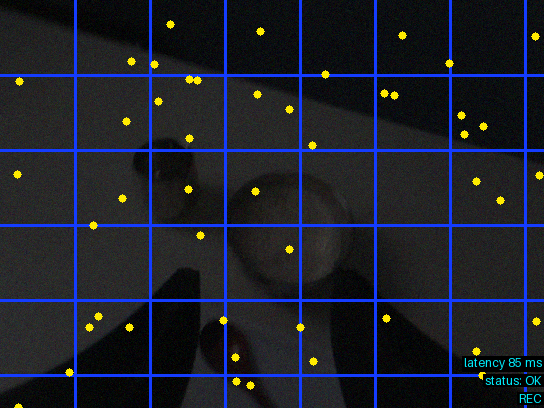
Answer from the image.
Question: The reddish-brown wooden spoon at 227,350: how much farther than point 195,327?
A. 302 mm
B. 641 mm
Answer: A. 302 mm

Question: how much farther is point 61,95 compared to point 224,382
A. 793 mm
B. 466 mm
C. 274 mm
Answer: C. 274 mm

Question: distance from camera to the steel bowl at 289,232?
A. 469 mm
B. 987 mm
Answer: A. 469 mm

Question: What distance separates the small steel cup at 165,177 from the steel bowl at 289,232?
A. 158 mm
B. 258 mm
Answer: A. 158 mm

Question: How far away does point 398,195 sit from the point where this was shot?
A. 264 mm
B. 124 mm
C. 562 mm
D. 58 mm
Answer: C. 562 mm

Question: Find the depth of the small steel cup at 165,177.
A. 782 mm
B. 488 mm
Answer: B. 488 mm

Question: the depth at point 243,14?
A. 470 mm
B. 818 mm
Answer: B. 818 mm

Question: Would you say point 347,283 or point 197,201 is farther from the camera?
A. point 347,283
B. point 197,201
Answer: B. point 197,201

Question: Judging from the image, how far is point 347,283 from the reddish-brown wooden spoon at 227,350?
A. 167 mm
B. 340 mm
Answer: B. 340 mm

